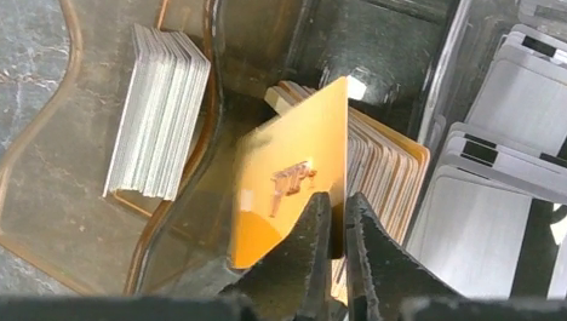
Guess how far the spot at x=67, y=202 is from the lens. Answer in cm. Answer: 31.3
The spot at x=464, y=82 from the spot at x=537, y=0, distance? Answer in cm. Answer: 4.1
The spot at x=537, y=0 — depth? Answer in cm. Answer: 18.7
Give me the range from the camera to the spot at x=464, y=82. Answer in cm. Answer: 20.4
